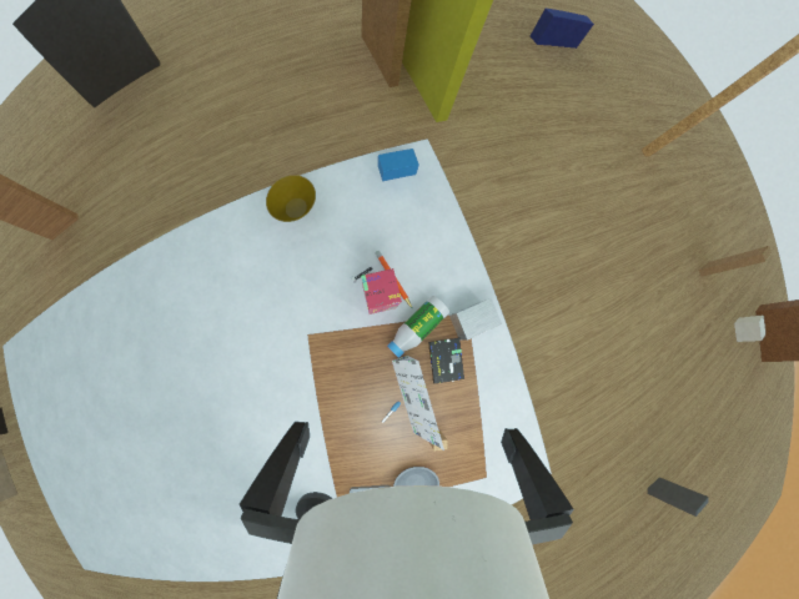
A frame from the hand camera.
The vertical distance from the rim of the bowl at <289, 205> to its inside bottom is 50 mm.
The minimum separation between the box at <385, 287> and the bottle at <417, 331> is 30 mm.
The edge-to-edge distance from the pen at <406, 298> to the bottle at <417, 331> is 12 mm.
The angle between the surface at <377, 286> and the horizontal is 0°.
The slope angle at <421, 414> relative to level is 76°.
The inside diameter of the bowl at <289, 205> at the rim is 96 mm.
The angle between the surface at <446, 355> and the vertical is 90°.
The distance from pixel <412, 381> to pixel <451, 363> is 110 mm.
